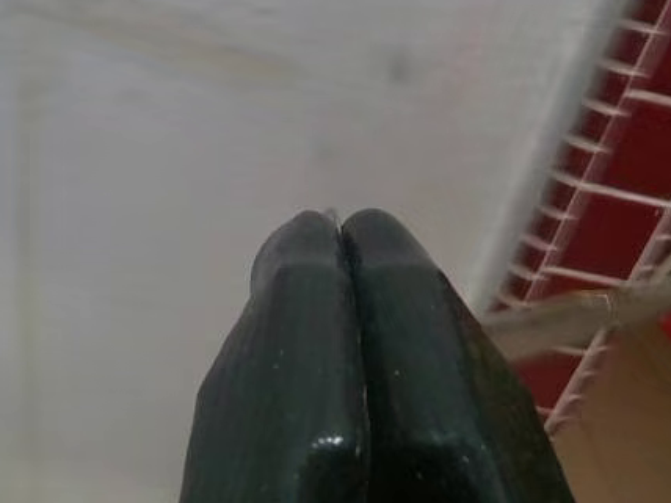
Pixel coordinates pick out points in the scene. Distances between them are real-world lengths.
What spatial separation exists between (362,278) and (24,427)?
1.627 feet

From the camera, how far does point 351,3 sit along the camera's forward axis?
309mm

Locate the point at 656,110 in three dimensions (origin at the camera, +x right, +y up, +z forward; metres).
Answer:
(0.149, 0.066, 0.307)

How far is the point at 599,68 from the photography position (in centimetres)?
31.6

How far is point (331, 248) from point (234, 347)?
19 mm

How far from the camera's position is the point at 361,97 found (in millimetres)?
335

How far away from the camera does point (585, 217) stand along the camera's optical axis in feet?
1.12

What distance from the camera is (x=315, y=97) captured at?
33.6cm

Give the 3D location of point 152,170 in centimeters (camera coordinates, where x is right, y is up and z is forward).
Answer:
(-10.7, 4.8, 36.5)

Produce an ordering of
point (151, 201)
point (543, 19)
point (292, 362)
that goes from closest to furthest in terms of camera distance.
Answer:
point (292, 362) < point (543, 19) < point (151, 201)

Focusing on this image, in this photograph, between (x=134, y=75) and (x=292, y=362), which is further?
(x=134, y=75)

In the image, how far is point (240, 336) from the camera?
0.07 metres

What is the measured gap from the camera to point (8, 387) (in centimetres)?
46.7

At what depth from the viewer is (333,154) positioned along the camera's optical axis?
353 mm

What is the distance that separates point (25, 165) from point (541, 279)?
30.5cm

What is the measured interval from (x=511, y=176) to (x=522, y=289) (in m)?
0.07

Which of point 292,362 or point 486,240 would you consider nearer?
point 292,362

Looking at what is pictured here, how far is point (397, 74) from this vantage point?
1.072 ft

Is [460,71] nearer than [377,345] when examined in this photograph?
No

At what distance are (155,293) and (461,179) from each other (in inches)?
8.07

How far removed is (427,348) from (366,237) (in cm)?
2.3

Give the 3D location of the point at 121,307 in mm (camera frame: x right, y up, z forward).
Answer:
(-142, -37, 420)

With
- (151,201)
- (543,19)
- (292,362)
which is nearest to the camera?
(292,362)
